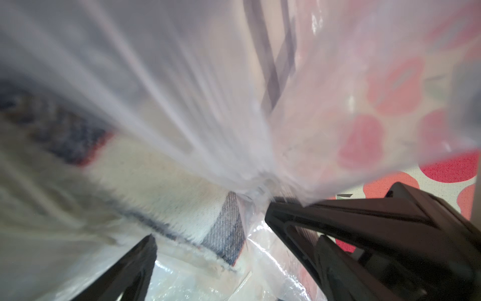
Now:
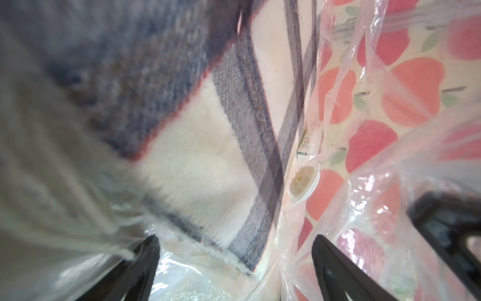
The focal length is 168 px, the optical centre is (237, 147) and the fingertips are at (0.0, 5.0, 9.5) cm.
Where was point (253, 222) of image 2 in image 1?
[228, 219]
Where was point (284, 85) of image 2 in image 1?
[252, 88]
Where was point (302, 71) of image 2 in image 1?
[276, 73]
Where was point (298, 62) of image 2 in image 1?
[270, 65]
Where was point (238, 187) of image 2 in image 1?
[204, 186]
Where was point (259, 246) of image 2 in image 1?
[237, 241]
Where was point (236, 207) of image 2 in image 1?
[204, 204]
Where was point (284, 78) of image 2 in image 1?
[253, 81]
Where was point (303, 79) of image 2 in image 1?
[277, 80]
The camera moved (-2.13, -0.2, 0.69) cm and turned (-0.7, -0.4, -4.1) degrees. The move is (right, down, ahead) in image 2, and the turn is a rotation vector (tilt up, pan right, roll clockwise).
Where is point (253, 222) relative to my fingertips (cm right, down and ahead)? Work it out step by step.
Same point in image 1: (228, 219)
Lens distortion: small
Without the rotation = (228, 219) rotated by (0.7, 0.4, 4.1) degrees = (224, 216)
Shift in x = 224 − 253 = -29 px
Pixels from centre = 224 − 237 = -13 px
Depth = (focal length × move right − pixels from centre × move ahead) ÷ shift = (168 × (-2.13) − (-13) × 0.69) ÷ (-29) = (-357.84 − (-8.97)) ÷ (-29) = -348.87 ÷ (-29) = 12.0 cm
Right of the camera ≈ 1.2 cm
Down from the camera ≈ 5.0 cm
From the fingertips = (right, down, depth) − fingertips = (1.2, 5.0, 12.0) − (0.0, 5.0, 9.5) = (1.2, 0.0, 2.5) cm
Between the fingers? no
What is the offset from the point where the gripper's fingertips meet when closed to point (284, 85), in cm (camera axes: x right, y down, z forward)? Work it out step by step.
Same point in image 1: (252, 88)
Lens distortion: small
Without the rotation = (252, 88) rotated by (0.7, 0.4, 4.1) degrees = (258, 87)
Shift in x = 258 − 284 = -26 px
Pixels from centre = 258 − 237 = 21 px
Depth = (focal length × move right − pixels from centre × move ahead) ÷ shift = (168 × (-2.13) − 21 × 0.69) ÷ (-26) = (-357.84 − 14.49) ÷ (-26) = -372.33 ÷ (-26) = 14.3 cm
Right of the camera ≈ 4.0 cm
Down from the camera ≈ -4.9 cm
From the fingertips = (right, down, depth) − fingertips = (4.0, -4.9, 14.3) − (0.0, 5.0, 9.5) = (4.0, -9.9, 4.8) cm
Between the fingers? no
